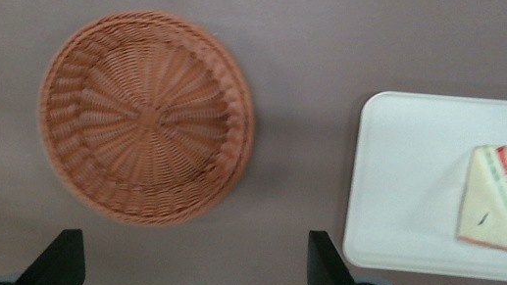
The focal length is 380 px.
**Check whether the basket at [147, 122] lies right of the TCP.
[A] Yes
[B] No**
[B]

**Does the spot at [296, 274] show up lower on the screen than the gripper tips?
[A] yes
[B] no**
[A]

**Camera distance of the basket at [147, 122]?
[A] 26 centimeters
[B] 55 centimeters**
[B]

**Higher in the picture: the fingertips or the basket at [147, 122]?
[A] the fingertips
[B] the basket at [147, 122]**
[B]

